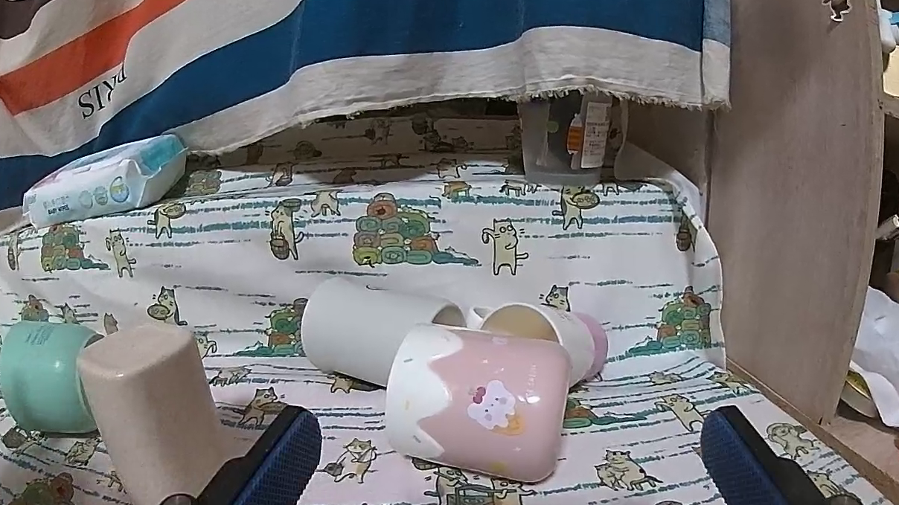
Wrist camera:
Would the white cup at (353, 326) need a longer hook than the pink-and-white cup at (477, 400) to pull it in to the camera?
yes
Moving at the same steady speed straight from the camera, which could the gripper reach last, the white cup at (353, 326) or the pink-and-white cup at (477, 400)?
the white cup
